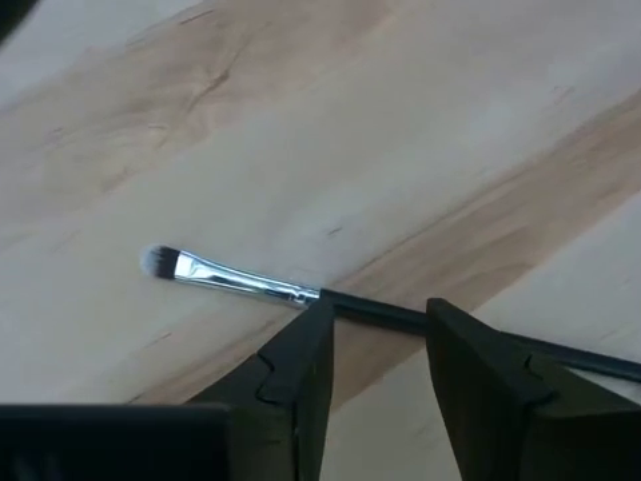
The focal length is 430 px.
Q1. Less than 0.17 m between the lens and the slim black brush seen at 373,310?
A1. yes

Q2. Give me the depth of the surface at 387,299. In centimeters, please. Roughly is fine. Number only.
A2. 12

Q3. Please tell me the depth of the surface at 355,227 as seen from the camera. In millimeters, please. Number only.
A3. 129

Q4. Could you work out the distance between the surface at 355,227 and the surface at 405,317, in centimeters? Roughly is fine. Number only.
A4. 3

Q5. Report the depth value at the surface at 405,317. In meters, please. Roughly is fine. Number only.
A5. 0.12

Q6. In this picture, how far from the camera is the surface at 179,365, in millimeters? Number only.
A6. 119

